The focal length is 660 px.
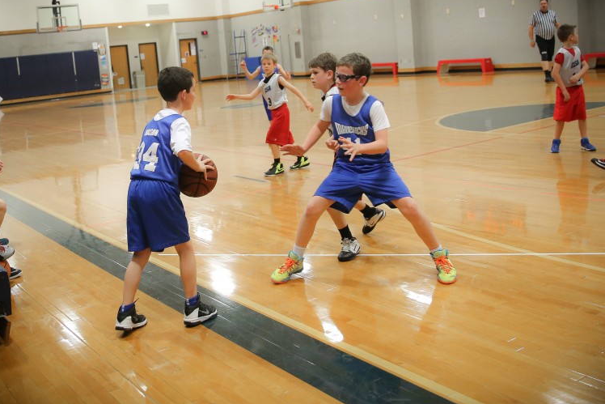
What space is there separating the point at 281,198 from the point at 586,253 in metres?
3.27

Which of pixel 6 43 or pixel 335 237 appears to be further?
pixel 6 43

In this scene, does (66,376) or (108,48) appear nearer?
(66,376)

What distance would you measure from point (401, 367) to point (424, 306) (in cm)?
78

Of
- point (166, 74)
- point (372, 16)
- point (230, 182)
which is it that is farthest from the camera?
point (372, 16)

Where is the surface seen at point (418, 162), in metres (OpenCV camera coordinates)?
(1.40, -0.48, 8.01)

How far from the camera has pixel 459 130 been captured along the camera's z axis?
9991mm

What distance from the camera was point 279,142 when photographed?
8409 mm

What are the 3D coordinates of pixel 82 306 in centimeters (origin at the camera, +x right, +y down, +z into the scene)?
(-146, 69, 440)

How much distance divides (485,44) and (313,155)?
13.3 meters

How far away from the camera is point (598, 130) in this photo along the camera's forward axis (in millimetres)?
8908

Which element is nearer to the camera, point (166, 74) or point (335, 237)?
point (166, 74)

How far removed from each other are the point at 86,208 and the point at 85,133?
762cm

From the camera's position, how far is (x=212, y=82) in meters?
30.7

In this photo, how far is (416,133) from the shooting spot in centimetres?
1005

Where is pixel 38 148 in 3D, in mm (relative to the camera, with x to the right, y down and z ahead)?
(-4976, -1006, 12537)

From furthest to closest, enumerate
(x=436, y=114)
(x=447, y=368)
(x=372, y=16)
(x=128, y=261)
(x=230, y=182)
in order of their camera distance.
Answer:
(x=372, y=16) > (x=436, y=114) > (x=230, y=182) > (x=128, y=261) > (x=447, y=368)

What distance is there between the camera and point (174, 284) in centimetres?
470

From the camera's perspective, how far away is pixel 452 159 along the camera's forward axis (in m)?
8.03

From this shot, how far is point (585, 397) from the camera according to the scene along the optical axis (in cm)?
279

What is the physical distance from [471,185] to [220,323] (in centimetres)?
363

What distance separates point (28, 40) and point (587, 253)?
26.9 m

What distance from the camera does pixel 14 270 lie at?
5.15m
